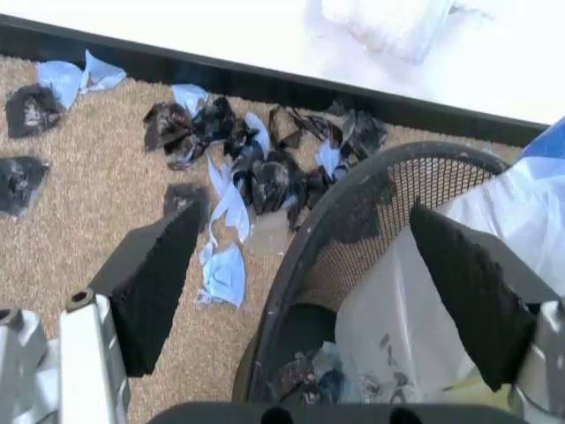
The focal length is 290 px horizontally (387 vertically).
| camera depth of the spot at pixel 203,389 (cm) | 33.1 |
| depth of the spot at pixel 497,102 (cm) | 49.8 |
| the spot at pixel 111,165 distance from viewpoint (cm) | 37.9 |
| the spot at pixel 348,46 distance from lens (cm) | 40.2 |
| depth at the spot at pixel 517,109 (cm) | 51.1 |
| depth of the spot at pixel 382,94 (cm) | 46.9 |
